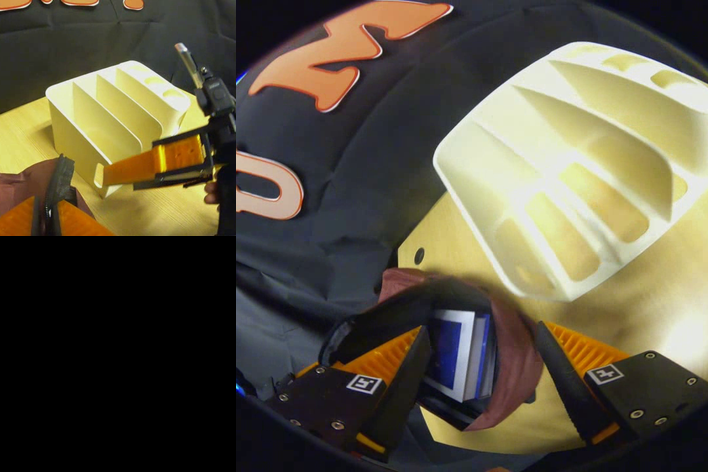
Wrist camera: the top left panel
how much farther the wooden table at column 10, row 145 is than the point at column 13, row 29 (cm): 9
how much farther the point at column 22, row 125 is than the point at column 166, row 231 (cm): 18
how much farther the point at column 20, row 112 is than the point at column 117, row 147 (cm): 14
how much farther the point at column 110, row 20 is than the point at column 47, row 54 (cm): 9
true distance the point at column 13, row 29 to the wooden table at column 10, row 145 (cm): 38
